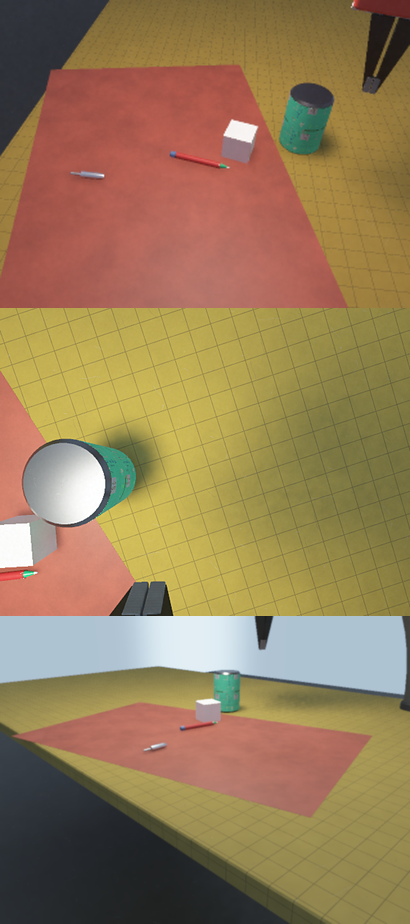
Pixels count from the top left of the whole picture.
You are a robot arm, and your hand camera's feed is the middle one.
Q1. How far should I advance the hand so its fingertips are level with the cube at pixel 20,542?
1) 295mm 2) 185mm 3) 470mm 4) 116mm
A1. 4

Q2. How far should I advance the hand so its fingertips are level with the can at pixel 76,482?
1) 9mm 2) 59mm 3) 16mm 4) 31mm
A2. 2

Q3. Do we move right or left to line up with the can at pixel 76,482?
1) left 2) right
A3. 1

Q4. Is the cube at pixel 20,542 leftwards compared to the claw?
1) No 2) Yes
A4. 2

